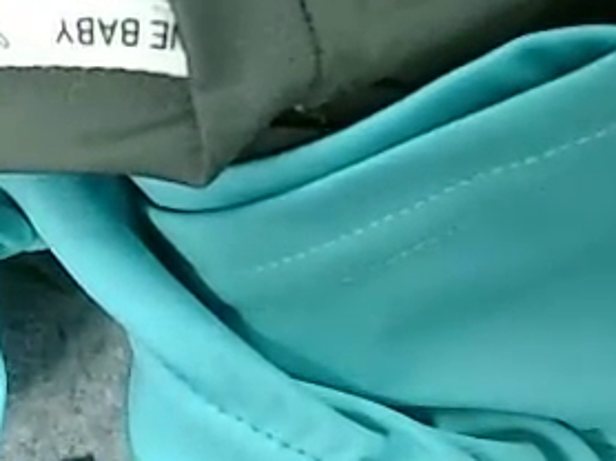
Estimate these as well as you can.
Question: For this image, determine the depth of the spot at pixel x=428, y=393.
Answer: 17.1 centimeters

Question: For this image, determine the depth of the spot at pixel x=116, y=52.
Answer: 13.7 centimeters

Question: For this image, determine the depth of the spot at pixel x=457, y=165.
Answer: 14.5 centimeters

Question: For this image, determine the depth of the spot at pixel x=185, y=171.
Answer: 13.7 centimeters

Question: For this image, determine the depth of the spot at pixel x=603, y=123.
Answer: 14.3 centimeters

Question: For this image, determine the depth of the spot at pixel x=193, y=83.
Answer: 13.3 centimeters

